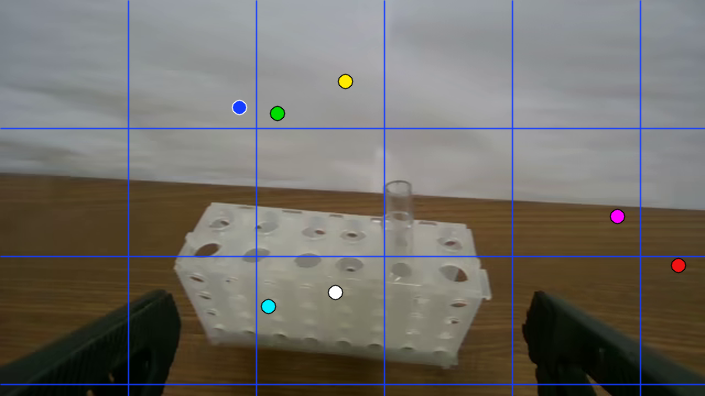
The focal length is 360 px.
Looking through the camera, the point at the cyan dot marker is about 236 mm away.
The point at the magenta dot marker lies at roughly 394 mm from the camera.
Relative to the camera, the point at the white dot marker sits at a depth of 218 mm.
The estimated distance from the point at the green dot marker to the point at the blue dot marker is 36 mm.
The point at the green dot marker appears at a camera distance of 351 mm.
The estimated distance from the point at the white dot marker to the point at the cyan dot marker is 50 mm.
